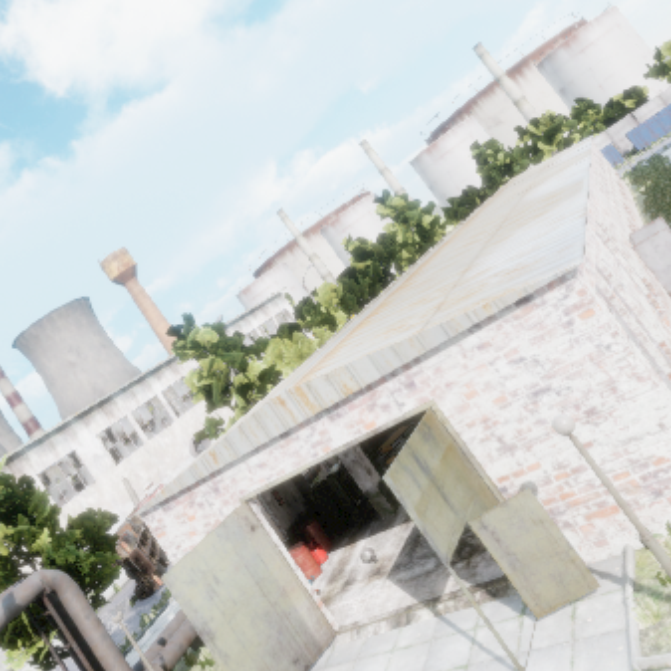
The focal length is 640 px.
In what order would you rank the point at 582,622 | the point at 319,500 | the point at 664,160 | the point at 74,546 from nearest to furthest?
the point at 582,622, the point at 74,546, the point at 319,500, the point at 664,160

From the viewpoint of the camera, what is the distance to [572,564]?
12436 millimetres

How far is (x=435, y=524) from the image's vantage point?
11686mm

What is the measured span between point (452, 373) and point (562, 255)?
2.99 metres

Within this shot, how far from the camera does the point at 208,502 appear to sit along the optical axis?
16.4 m

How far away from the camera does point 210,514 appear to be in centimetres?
1654

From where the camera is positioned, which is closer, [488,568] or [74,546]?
[488,568]

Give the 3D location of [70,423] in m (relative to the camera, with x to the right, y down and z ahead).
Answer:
(-18.53, 6.17, 42.13)

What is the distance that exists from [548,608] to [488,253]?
9.35 metres

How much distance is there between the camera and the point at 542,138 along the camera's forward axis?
8110cm

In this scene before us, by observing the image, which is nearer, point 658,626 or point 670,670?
point 670,670

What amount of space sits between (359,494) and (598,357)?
13.1 m

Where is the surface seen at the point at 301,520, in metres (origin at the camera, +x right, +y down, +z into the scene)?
(-1.36, 6.35, 22.51)

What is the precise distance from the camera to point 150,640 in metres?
24.0

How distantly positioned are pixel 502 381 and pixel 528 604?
13.0 ft

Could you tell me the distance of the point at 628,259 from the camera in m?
21.7

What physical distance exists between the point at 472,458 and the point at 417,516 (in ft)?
8.63

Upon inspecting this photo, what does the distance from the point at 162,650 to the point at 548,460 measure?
1240cm

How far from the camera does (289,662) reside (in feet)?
50.0

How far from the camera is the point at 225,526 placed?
15.4 metres

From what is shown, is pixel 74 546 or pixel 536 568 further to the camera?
pixel 74 546

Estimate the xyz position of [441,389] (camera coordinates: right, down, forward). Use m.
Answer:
(1.95, 1.04, 13.36)

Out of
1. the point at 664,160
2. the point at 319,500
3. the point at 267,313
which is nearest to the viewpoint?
the point at 319,500
